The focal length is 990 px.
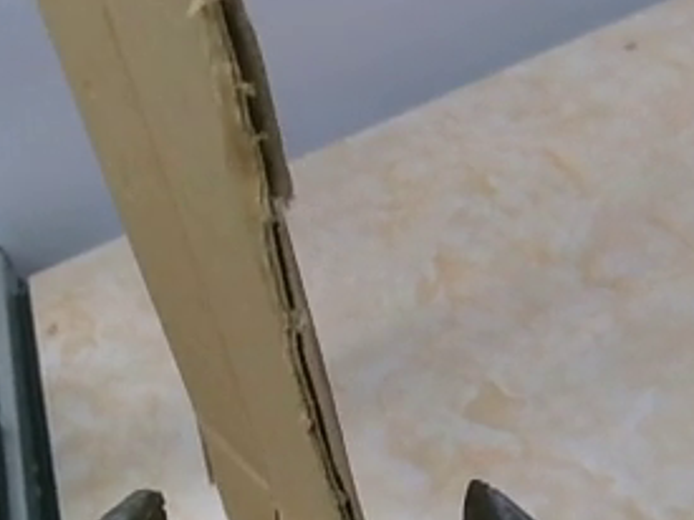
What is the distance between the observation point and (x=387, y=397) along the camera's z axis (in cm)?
54.9

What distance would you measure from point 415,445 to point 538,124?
302 mm

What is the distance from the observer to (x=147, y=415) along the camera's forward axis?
593mm

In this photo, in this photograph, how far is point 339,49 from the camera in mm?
808

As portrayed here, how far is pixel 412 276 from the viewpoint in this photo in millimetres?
629

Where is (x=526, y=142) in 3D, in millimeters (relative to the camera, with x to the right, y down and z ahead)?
(126, -81, 712)

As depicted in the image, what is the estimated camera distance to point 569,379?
522mm

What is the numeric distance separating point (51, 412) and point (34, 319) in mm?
131

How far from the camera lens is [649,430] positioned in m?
0.481

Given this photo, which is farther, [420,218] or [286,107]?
[286,107]

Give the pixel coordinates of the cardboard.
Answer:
(167, 66)

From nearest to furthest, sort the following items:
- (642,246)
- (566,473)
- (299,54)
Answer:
(566,473), (642,246), (299,54)

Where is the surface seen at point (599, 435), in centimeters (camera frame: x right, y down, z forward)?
(12.6, 8.8, 48.7)

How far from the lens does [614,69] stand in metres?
0.755

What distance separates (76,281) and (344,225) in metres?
0.206

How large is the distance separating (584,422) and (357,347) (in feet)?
0.496

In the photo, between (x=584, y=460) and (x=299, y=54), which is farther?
(x=299, y=54)

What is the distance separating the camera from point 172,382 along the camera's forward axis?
2.010 feet
